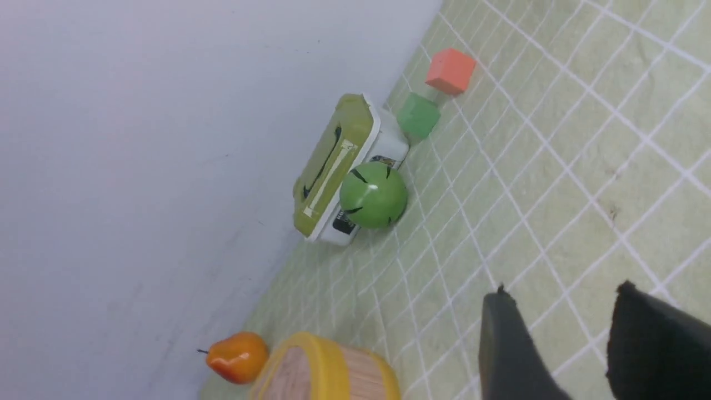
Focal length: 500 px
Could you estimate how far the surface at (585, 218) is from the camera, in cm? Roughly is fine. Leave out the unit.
32
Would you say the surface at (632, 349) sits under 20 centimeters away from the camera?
Yes.
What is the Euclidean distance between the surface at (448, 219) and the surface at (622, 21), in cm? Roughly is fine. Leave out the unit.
21
